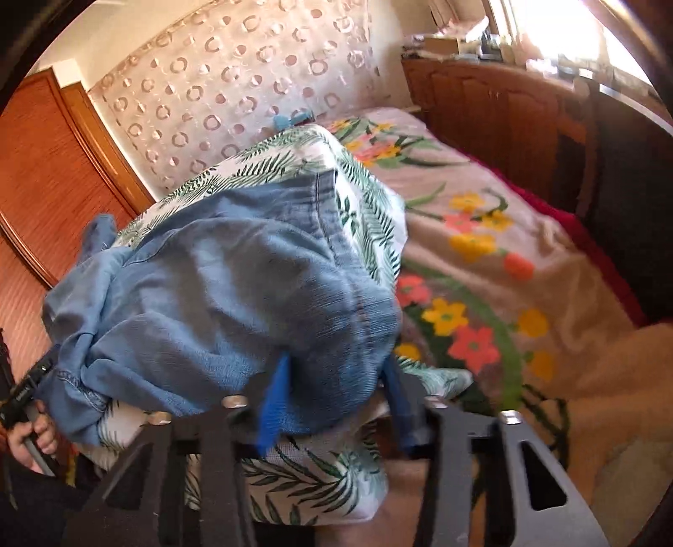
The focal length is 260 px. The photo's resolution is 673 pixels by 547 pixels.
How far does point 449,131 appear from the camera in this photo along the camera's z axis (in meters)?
1.268

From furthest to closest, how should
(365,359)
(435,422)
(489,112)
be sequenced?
(489,112) → (365,359) → (435,422)

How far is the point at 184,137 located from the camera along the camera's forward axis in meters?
1.605

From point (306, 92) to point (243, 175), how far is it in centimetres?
173.9

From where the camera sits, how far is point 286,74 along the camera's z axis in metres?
1.423

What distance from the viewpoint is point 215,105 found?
58.62 inches

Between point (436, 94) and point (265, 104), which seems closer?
point (436, 94)

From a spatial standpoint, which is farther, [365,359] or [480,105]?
[480,105]

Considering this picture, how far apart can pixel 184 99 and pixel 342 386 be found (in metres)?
2.274

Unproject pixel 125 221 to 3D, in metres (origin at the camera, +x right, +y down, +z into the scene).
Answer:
(-1.200, -0.369, 1.100)

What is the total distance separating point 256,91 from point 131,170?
1312mm

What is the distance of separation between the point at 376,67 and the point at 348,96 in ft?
1.129

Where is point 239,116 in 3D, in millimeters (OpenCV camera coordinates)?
(-729, -1297, 1602)

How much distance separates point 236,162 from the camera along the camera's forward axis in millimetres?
436

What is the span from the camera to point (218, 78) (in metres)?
1.330

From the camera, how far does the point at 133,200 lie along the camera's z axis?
131.4 cm

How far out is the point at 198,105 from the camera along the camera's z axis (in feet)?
4.753
